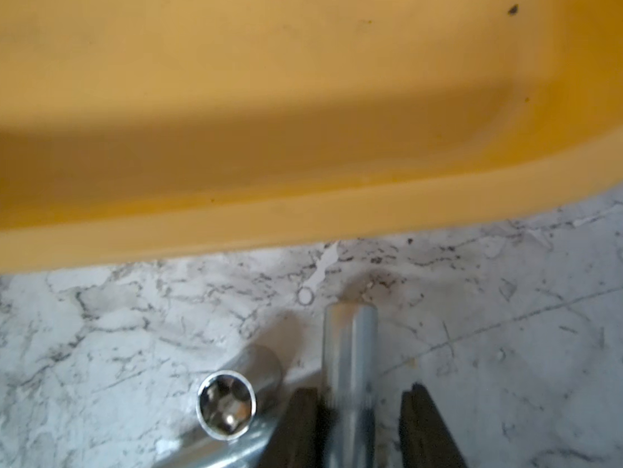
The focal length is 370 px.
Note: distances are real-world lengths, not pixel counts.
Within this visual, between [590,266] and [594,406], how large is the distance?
0.117 feet

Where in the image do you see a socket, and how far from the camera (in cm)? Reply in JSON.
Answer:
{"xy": [349, 365], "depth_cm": 9.0}

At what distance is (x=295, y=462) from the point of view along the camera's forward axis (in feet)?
0.248

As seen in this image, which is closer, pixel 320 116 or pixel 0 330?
pixel 320 116

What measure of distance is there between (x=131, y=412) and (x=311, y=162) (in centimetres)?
9.2

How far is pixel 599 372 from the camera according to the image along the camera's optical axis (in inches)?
3.82

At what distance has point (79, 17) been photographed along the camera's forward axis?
13.5cm

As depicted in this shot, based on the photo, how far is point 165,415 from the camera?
0.127 m

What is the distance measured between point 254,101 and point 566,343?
4.50 inches

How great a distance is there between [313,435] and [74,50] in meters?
0.137

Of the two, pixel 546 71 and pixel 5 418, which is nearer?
pixel 546 71

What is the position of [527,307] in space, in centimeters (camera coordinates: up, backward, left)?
(-1.9, -10.1, -6.2)

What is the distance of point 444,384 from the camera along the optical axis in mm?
107

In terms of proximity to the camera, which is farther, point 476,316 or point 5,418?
point 5,418

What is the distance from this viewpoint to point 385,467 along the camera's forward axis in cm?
10.9

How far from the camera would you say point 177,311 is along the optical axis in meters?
0.126

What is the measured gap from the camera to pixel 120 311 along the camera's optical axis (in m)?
0.131

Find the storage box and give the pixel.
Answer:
(361, 221)

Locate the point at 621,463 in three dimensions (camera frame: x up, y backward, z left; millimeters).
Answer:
(-58, -96, -84)
